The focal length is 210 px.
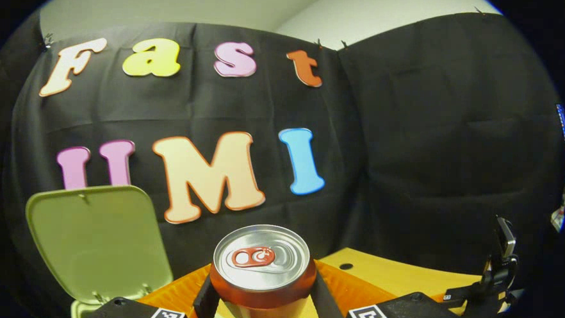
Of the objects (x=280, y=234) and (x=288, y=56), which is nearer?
(x=280, y=234)

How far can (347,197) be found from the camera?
876mm

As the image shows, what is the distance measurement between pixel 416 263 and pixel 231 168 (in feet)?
3.187

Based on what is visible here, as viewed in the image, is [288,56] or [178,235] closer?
[178,235]

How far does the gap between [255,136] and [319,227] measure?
1.585ft

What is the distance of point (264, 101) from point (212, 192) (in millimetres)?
444

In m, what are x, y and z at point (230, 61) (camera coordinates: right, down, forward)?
(-0.202, -0.461, 0.739)

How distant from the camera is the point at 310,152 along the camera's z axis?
2.678ft

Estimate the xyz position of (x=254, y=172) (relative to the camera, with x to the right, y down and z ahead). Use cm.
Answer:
(-9.5, 5.3, 69.2)

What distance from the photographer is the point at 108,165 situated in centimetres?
44.0

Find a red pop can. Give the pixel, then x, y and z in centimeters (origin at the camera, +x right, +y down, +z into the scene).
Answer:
(261, 257), at (-0.9, 5.3, 8.7)

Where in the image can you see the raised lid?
(97, 244)

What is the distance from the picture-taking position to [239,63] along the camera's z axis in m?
0.755

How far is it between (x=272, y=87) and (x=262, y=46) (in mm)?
282

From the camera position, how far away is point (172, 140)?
1.859 ft

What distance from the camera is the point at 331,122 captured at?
923mm

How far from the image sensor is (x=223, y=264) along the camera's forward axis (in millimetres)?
84

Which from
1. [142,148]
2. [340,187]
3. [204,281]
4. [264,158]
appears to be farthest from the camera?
[340,187]

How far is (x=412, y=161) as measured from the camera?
79.9cm
